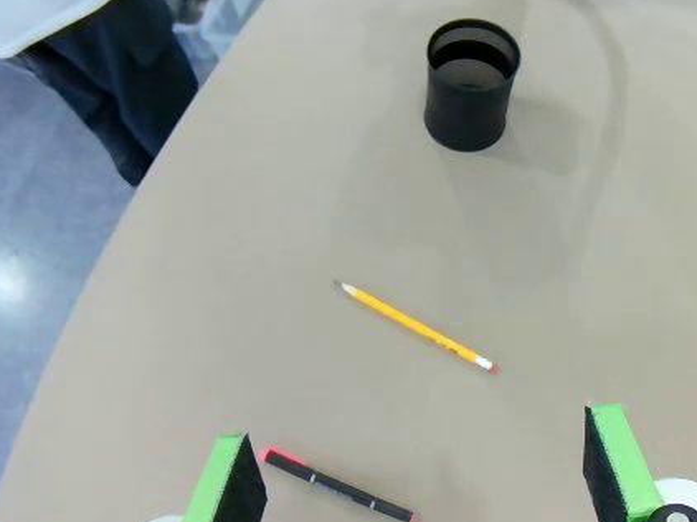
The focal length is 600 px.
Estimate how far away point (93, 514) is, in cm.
45.1
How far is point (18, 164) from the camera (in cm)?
165.7
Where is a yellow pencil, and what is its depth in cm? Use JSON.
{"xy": [355, 293], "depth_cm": 52.1}
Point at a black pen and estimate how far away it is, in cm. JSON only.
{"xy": [283, 461], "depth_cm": 46.4}
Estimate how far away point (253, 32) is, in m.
0.63
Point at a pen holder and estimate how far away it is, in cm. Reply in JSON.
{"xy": [473, 58], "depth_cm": 54.6}
